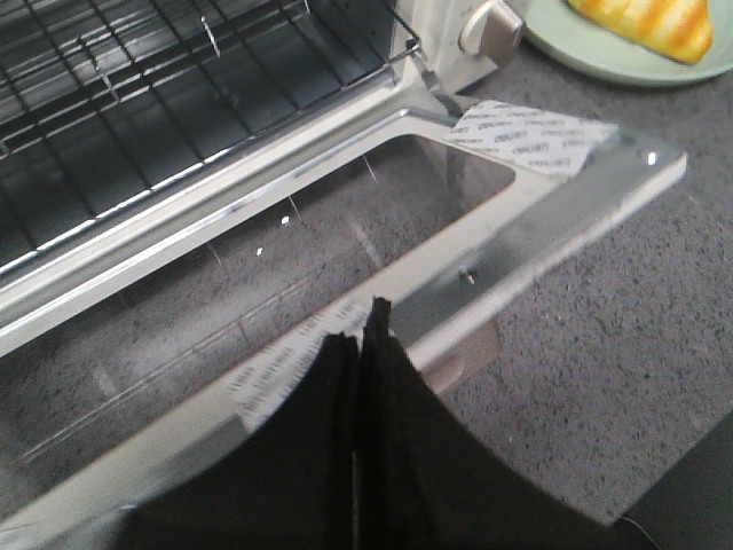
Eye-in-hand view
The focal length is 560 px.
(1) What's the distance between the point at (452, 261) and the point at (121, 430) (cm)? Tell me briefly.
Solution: Straight line: 19.8 cm.
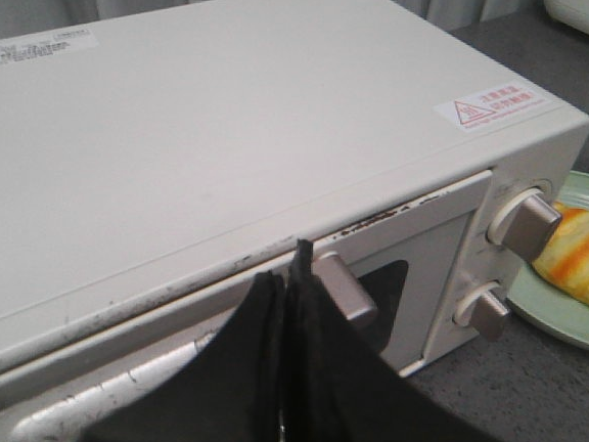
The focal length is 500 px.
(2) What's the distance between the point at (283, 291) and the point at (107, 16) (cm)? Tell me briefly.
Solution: Straight line: 44.6 cm.
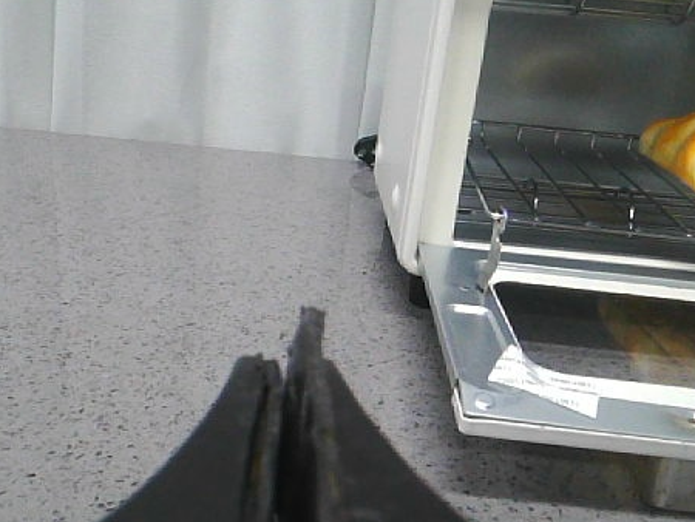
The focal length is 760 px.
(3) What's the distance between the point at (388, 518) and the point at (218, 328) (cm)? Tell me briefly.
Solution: Straight line: 31.6 cm.
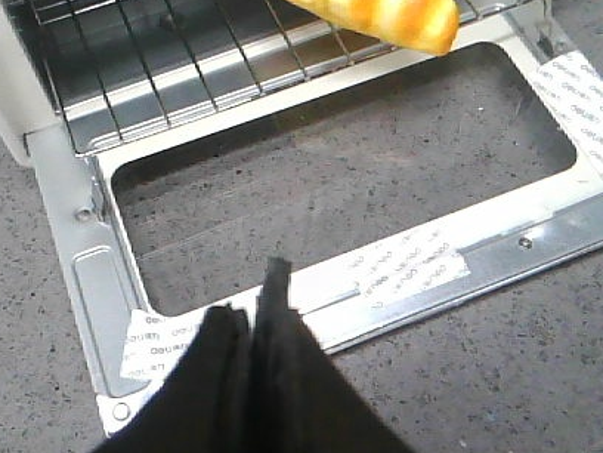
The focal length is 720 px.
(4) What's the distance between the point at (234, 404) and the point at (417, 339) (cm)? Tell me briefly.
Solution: Straight line: 27.0 cm.
